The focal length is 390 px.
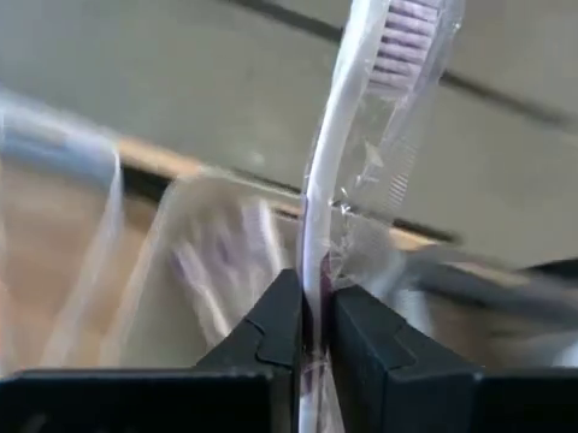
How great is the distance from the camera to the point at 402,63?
0.360ft

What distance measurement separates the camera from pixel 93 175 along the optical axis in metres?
0.275

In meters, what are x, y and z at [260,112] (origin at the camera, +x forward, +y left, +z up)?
(1.301, 0.096, 0.347)

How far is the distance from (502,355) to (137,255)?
11.01 inches

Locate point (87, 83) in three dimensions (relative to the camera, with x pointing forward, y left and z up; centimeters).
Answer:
(119.1, 62.9, 41.5)

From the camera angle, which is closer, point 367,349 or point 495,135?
point 367,349

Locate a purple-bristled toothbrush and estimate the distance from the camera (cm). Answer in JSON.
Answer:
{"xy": [330, 143], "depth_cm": 10.3}

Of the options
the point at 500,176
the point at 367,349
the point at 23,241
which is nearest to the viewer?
the point at 367,349

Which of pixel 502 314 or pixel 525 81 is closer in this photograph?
pixel 502 314

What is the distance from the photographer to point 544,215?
145.4 centimetres

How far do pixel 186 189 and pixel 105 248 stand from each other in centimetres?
7.1

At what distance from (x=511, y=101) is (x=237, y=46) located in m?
1.110

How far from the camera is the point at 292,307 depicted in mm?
82

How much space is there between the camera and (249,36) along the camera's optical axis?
138.9cm

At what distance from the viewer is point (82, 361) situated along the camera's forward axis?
0.236 meters

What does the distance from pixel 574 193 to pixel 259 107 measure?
1.246m

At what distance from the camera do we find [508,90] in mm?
1612

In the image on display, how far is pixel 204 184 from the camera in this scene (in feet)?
0.834
